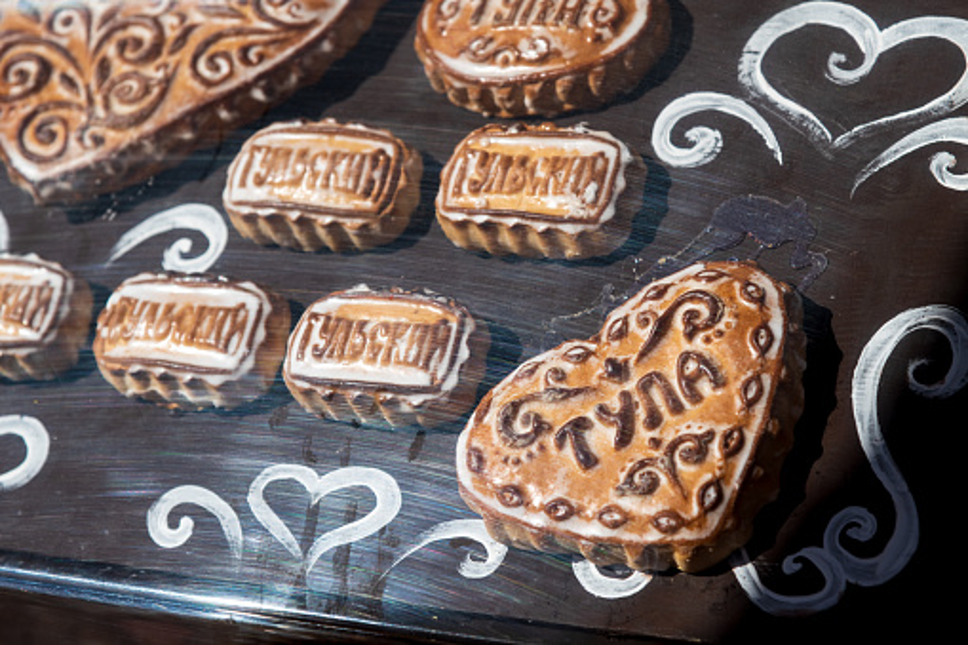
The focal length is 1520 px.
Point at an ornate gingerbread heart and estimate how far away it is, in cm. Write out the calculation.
Position in the image: (647, 427)
Endpoints: (487, 526), (799, 328)
Size in the image = sqrt((799 - 487)^2 + (526 - 328)^2) = 370 px
Physical size: about 13.0 cm
Depth = focal length * physical size / size in the image = 1520 * 13.0 / 370 = 53.4 cm
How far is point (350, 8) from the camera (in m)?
0.68
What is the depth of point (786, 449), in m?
0.53
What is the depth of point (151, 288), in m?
0.65
